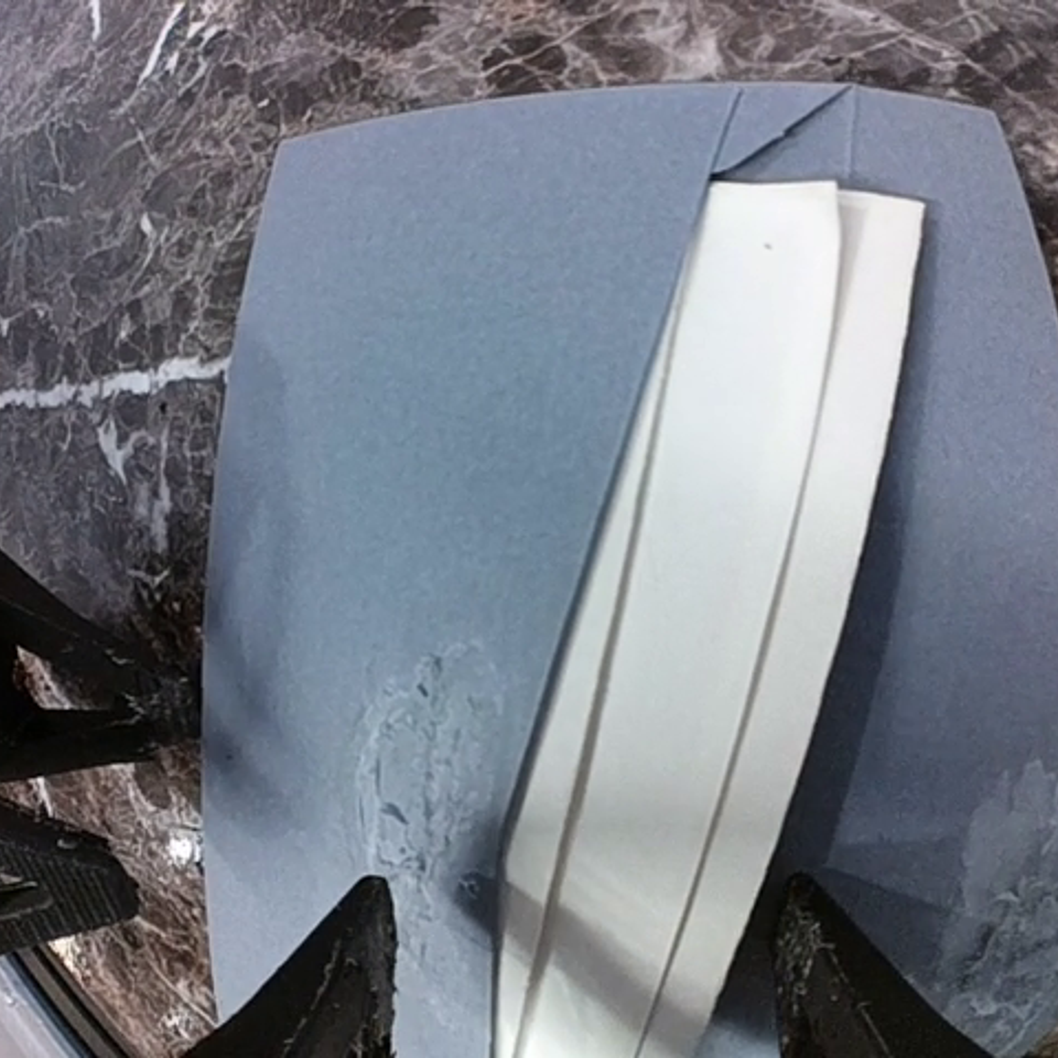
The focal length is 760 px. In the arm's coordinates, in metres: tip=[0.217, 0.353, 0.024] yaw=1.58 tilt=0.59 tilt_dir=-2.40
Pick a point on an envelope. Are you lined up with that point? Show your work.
Envelope: pixel (466, 265)
Where the gripper would land: (584, 914)
Error right in the picture ~ -0.022 m
Error up in the picture ~ 0.091 m
Picture right, in the arm's axes = (cos(yaw), sin(yaw)) = (cos(1.58), sin(1.58)) = (-0.009, 1.000)
Picture up, in the arm's axes = (-sin(yaw), cos(yaw)) = (-1.000, -0.009)
Move = error right * picture right + error up * picture up = -0.022 * (-0.009, 1.000) + 0.091 * (-1.000, -0.009) = (-0.091, -0.023) m
New position = tip + move = (0.217, 0.353) + (-0.091, -0.023) = (0.126, 0.330) m
Distance to move = sqrt((-0.091)**2 + (-0.023)**2) = 0.094 m
Lined up (within 0.02 m)? 0.094 >= 0.02, so no
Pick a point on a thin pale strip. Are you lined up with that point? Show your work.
Thin pale strip: pixel (721, 494)
Where the gripper would land: (584, 914)
Error right in the picture ~ 0.017 m
Error up in the picture ~ 0.056 m
Picture right, in the arm's axes = (cos(yaw), sin(yaw)) = (cos(1.58), sin(1.58)) = (-0.009, 1.000)
Picture up, in the arm's axes = (-sin(yaw), cos(yaw)) = (-1.000, -0.009)
Move = error right * picture right + error up * picture up = 0.017 * (-0.009, 1.000) + 0.056 * (-1.000, -0.009) = (-0.056, 0.016) m
New position = tip + move = (0.217, 0.353) + (-0.056, 0.016) = (0.161, 0.369) m
Distance to move = sqrt((-0.056)**2 + 0.016**2) = 0.058 m
Lined up (within 0.02 m)? 0.058 >= 0.02, so no
